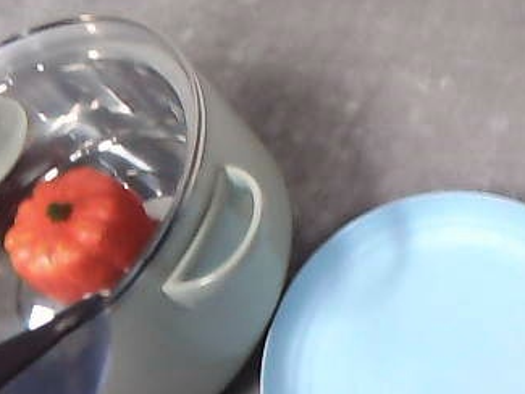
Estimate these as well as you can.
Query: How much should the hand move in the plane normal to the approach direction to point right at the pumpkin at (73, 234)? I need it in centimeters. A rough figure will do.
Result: 15 to the left, then 10 down
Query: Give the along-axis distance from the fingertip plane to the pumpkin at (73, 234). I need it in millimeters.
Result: 246
